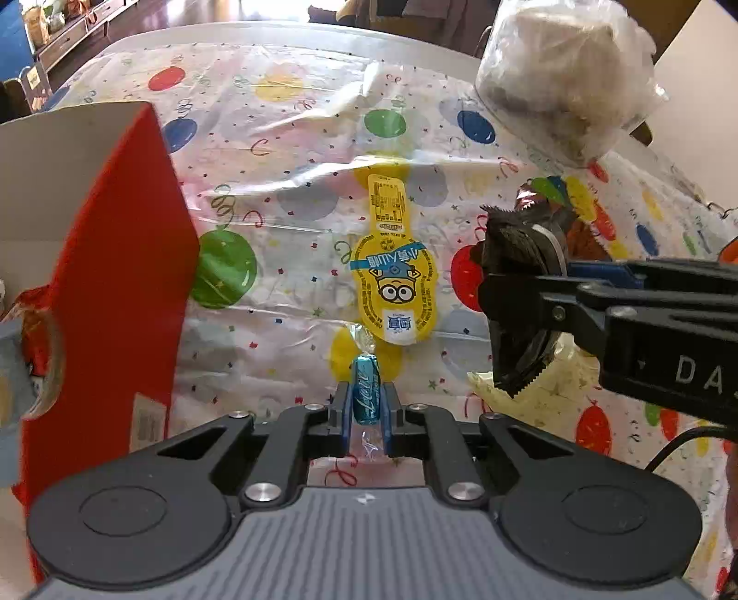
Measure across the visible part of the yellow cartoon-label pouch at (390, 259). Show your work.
Real size ≈ 5.1 cm
Opposite edges: (350, 268), (430, 252)
Size in pixels = sqrt((430 - 350)^2 + (268 - 252)^2) = 82 px
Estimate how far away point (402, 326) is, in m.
0.19
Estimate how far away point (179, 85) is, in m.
0.25
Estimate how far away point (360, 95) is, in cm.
27.8
